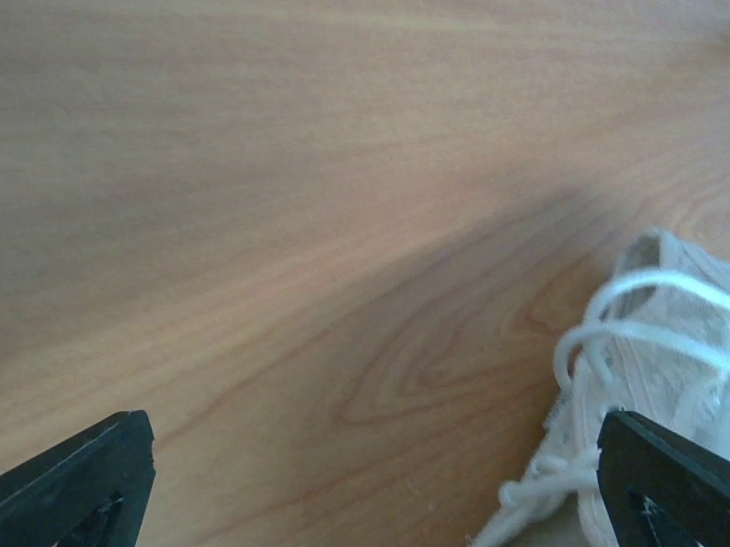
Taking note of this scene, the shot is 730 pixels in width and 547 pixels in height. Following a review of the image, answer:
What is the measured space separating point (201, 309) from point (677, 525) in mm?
122

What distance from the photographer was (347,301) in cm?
16.8

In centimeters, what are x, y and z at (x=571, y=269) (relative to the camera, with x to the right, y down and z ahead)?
(10.1, -0.2, 23.4)

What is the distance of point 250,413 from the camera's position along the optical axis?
14.5cm

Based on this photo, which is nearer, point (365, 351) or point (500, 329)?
point (365, 351)

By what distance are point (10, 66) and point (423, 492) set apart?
0.593ft

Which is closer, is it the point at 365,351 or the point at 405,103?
the point at 365,351

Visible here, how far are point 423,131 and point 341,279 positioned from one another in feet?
0.249

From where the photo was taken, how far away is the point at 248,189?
157 millimetres

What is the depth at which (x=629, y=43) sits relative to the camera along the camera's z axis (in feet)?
1.003

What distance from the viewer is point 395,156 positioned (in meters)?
0.190

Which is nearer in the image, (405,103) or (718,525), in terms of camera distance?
(718,525)

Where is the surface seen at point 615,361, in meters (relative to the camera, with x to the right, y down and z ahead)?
(0.092, 0.032, 0.176)

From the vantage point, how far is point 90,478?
7.6 cm

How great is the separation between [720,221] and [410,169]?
0.267 meters

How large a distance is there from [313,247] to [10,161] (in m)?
0.087

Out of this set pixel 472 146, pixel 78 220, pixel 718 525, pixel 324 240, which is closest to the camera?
pixel 718 525

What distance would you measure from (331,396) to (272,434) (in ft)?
0.074

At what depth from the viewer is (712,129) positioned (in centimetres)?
34.8

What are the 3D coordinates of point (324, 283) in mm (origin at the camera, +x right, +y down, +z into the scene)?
(-14, 3, 165)

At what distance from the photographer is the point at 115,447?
8.3cm

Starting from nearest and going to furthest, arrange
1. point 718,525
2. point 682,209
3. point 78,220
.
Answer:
1. point 718,525
2. point 78,220
3. point 682,209

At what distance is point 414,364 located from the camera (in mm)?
178
